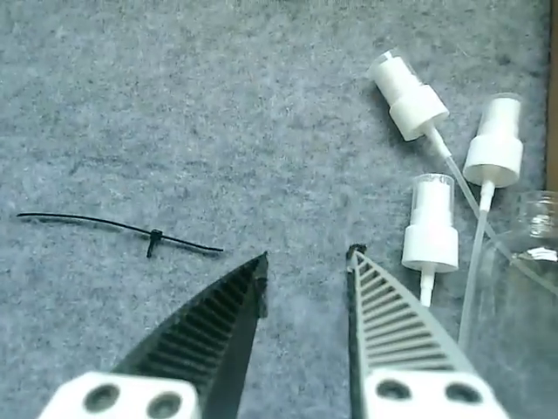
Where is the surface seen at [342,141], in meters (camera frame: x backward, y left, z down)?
(-0.201, -0.033, -0.034)

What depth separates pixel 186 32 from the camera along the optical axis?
22.8 cm

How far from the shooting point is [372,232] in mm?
187

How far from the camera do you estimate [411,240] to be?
6.60 inches

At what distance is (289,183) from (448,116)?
88 mm

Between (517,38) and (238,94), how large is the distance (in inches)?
5.93

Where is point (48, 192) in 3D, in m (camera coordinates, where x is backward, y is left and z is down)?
(-0.209, 0.121, -0.008)

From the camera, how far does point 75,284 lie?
19.4cm

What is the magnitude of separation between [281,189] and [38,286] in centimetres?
12.9

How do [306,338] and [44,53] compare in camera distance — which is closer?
[306,338]

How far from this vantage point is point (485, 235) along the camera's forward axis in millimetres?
183

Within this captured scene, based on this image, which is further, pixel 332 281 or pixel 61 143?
pixel 61 143

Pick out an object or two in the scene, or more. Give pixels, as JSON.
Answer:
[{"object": "black cable tie", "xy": [155, 235]}]

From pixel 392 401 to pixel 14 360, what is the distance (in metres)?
0.189

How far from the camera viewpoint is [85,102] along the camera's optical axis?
222mm

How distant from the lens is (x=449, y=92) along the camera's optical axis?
203mm

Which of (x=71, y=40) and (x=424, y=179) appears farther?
(x=71, y=40)

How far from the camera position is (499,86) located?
0.201 meters
